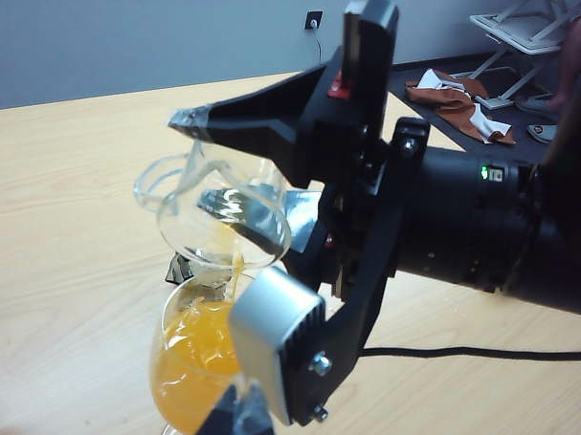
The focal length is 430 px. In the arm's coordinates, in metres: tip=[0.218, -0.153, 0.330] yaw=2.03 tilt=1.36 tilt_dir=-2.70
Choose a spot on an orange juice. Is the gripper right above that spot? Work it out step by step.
Orange juice: pixel (194, 366)
Where the gripper would land: below the image
Error right in the image ≈ -0.024 m
Error up in the image ≈ 0.082 m
Image right, in the arm's axes = (cos(yaw), sin(yaw)) = (cos(2.03), sin(2.03)) = (-0.443, 0.896)
Image up, in the arm's axes = (-sin(yaw), cos(yaw)) = (-0.896, -0.443)
Move = error right × image right + error up × image up = -0.024 × (-0.443, 0.896) + 0.082 × (-0.896, -0.443) = (-0.063, -0.058) m
Target = tip + move = (0.218, -0.153) + (-0.063, -0.058) = (0.155, -0.211) m
Distance to move = √((-0.063)² + (-0.058)²) = 0.086 m
Lined up (within 0.02 m)? 0.086 ≥ 0.02, so no
